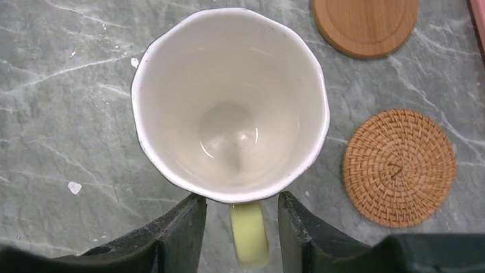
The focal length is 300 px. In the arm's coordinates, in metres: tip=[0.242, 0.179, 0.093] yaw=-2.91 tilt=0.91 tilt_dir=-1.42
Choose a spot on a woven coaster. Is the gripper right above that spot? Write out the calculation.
Woven coaster: at (398, 164)
Where the gripper would land: (241, 198)
Error right in the picture: about 0.134 m
Error up in the picture: about 0.020 m
Picture right, in the arm's axes = (cos(yaw), sin(yaw)) = (cos(-2.91), sin(-2.91)) = (-0.973, -0.230)
Picture up, in the arm's axes = (-sin(yaw), cos(yaw)) = (0.230, -0.973)
Move = error right * picture right + error up * picture up = 0.134 * (-0.973, -0.230) + 0.020 * (0.230, -0.973) = (-0.126, -0.050) m
Target = tip + move = (0.242, 0.179) + (-0.126, -0.050) = (0.116, 0.129) m
Distance to move = sqrt((-0.126)^2 + (-0.050)^2) = 0.136 m
Lined up (within 0.02 m)? 0.136 >= 0.02, so no
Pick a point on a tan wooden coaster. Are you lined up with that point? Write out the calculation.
Tan wooden coaster: at (364, 26)
Where the gripper would land: (241, 198)
Error right in the picture: about 0.105 m
Error up in the picture: about 0.133 m
Picture right, in the arm's axes = (cos(yaw), sin(yaw)) = (cos(-2.91), sin(-2.91)) = (-0.973, -0.230)
Picture up, in the arm's axes = (-sin(yaw), cos(yaw)) = (0.230, -0.973)
Move = error right * picture right + error up * picture up = 0.105 * (-0.973, -0.230) + 0.133 * (0.230, -0.973) = (-0.072, -0.154) m
Target = tip + move = (0.242, 0.179) + (-0.072, -0.154) = (0.170, 0.025) m
Distance to move = sqrt((-0.072)^2 + (-0.154)^2) = 0.170 m
Lined up (within 0.02 m)? 0.170 >= 0.02, so no
